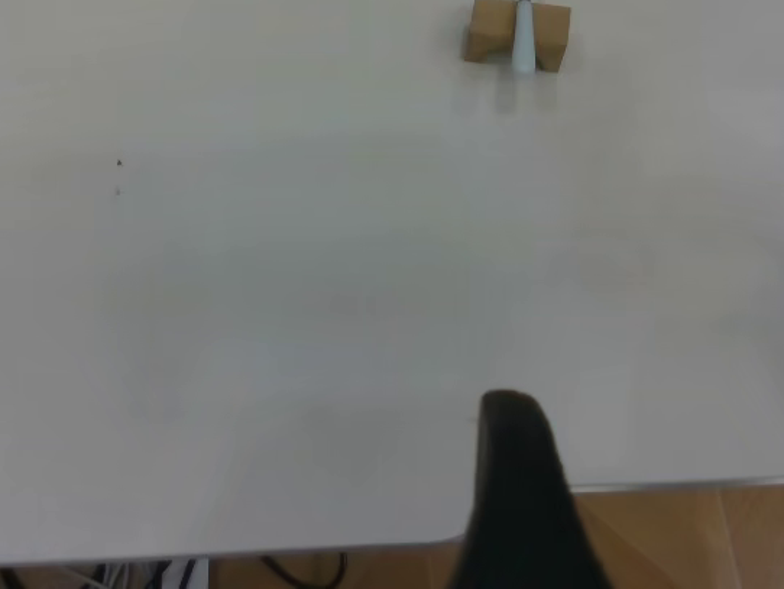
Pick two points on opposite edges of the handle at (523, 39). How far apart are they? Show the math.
Physical span ≈ 4.7 cm
Edges: (523, 0), (523, 73)
Apparent span = 73 − 0 = 73 px
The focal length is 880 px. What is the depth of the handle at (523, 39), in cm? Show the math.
Distance from the camera = focal length × physical span / apparent span = 880 × 4.7 / 73 = 56.7 cm
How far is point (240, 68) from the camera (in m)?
0.57
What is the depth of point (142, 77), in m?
0.57
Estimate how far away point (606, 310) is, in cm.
49.6
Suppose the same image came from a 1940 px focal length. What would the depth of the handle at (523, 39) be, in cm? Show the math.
Distance from the camera = focal length × physical span / apparent span = 1940 × 4.7 / 73 = 124.9 cm
